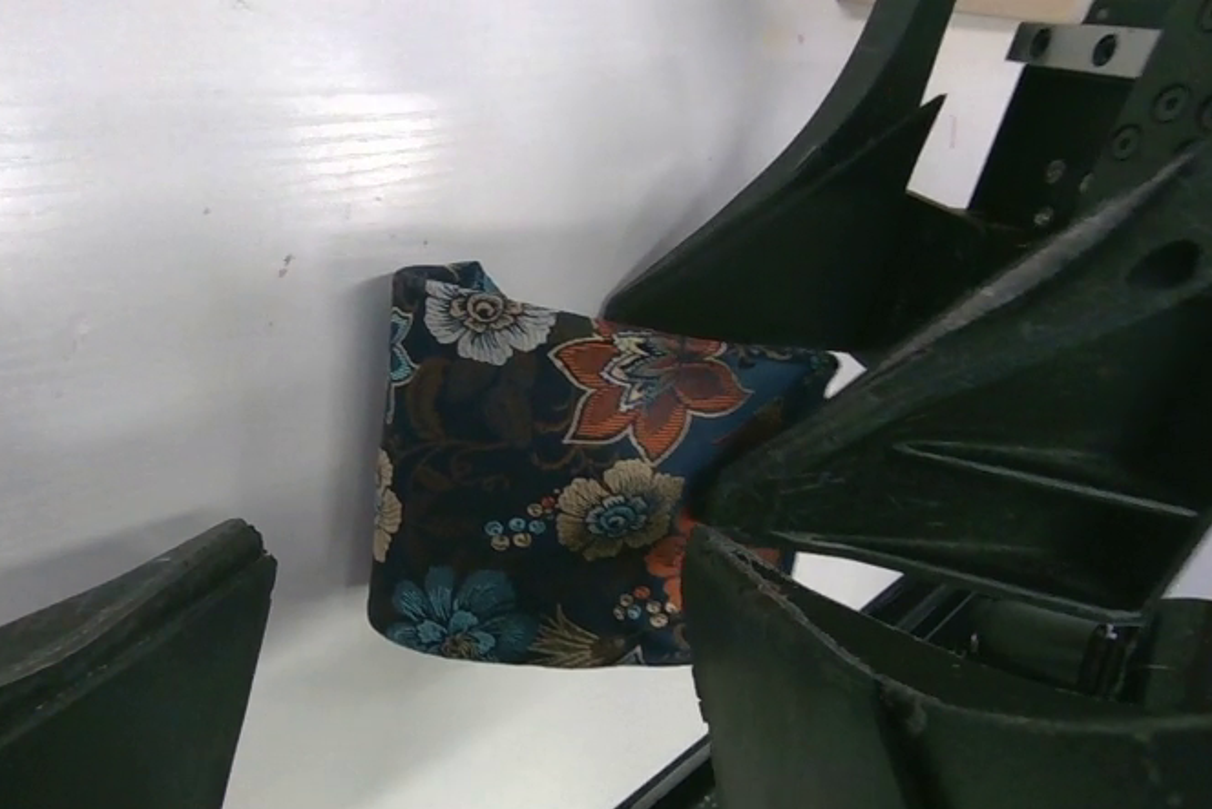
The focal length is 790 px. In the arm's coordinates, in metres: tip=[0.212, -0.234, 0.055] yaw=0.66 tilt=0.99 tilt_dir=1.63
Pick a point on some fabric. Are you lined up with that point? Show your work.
Fabric: at (568, 419)
Where the gripper would land if lowered straight down: (449, 528)
Offset right in the picture ≈ 0.014 m
Offset up in the picture ≈ 0.022 m
Picture right, in the arm's axes = (cos(yaw), sin(yaw)) = (cos(0.66), sin(0.66)) = (0.790, 0.613)
Picture up, in the arm's axes = (-sin(yaw), cos(yaw)) = (-0.613, 0.790)
Move = offset right × picture right + offset up × picture up = 0.014 × (0.790, 0.613) + 0.022 × (-0.613, 0.790) = (-0.002, 0.026) m
New position = tip + move = (0.212, -0.234) + (-0.002, 0.026) = (0.210, -0.208) m
Distance to move = √((-0.002)² + 0.026²) = 0.026 m
Lined up (within 0.02 m)? 0.026 ≥ 0.02, so no
